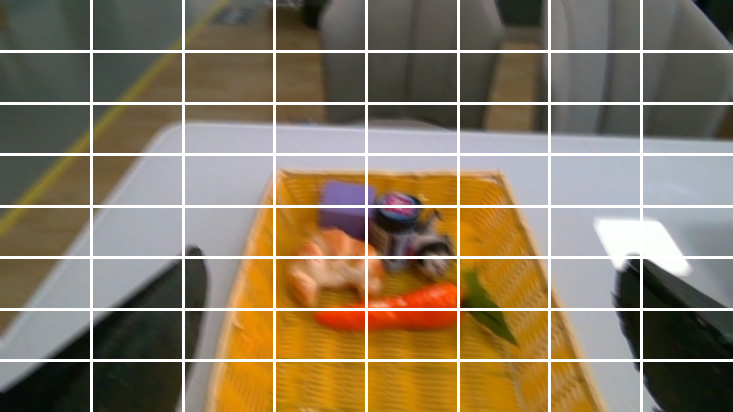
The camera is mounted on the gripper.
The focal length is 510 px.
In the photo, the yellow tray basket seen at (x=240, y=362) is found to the left of the gripper.
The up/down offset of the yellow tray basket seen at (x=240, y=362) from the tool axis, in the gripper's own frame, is 0.267 metres down.
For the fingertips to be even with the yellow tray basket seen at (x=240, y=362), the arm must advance 0.190 metres.
